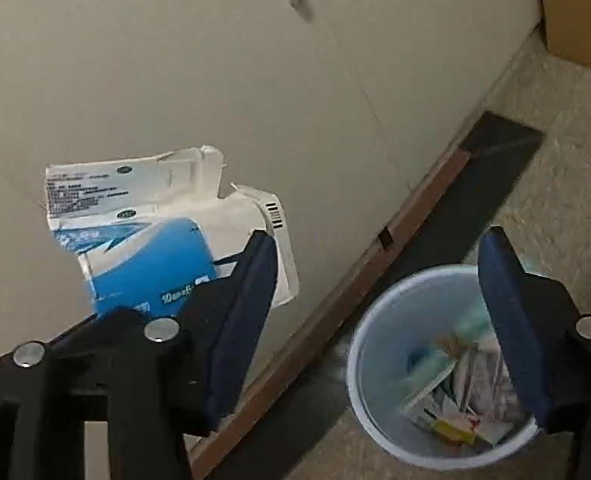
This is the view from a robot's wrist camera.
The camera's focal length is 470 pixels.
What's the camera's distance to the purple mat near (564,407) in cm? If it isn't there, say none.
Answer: none
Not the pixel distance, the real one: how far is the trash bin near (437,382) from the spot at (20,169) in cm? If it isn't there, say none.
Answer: ~60.6 cm.
